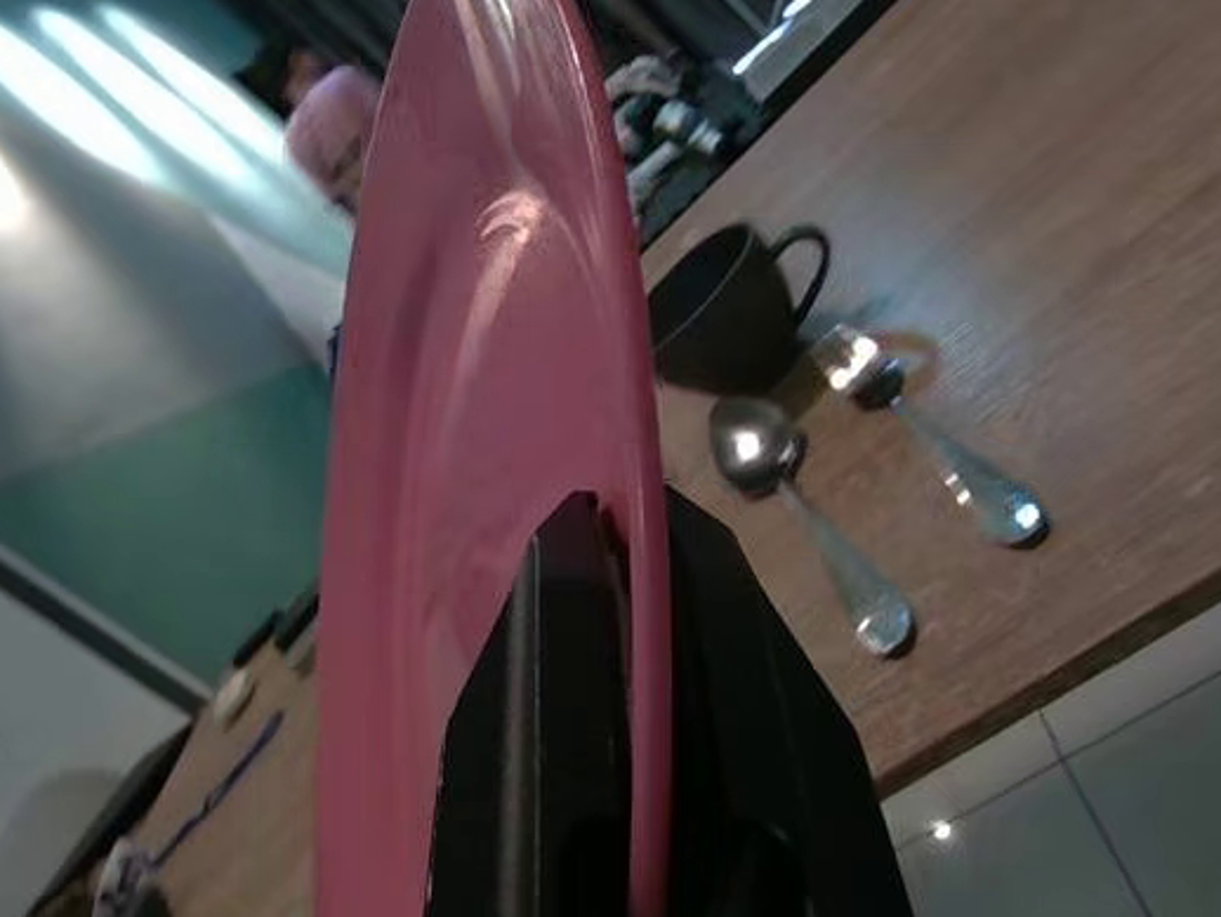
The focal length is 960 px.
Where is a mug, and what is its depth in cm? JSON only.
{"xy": [724, 317], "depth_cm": 44.8}
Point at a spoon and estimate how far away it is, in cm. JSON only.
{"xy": [755, 439], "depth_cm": 42.2}
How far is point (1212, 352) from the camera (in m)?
0.263
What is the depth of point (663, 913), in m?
0.062
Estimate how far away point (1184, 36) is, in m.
0.390
